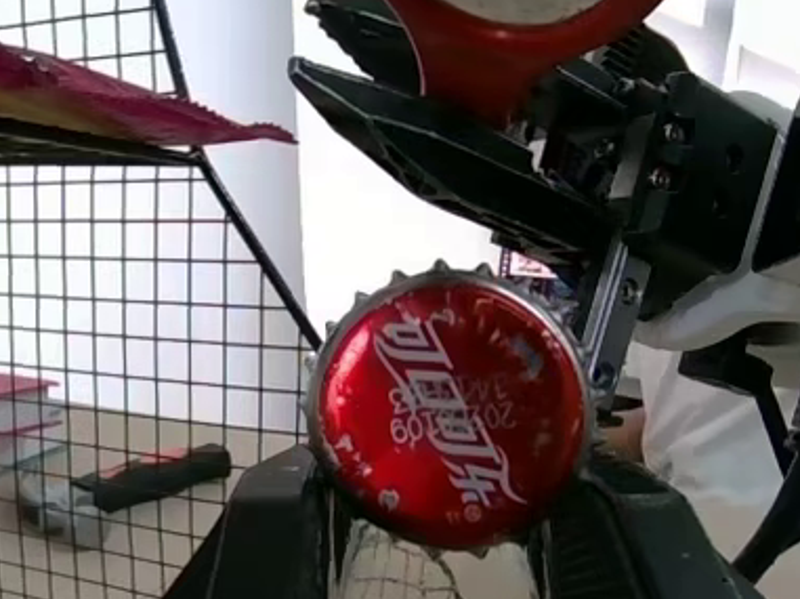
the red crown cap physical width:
1.0 in.
